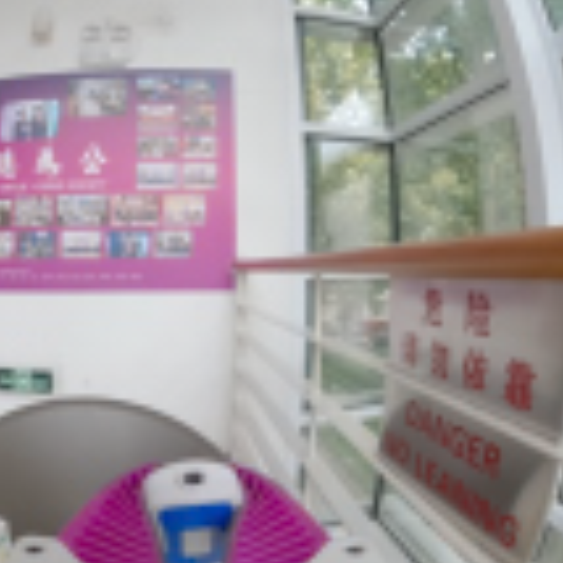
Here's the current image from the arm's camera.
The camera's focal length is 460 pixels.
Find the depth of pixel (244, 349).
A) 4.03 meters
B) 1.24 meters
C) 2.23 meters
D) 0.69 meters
C
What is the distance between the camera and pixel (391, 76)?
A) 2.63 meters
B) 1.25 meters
A
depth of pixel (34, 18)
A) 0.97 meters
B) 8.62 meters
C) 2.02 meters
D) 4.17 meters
C
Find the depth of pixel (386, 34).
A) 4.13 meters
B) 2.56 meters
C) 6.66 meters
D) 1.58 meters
B
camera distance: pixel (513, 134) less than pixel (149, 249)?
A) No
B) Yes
B
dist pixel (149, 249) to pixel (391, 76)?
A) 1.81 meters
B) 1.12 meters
A
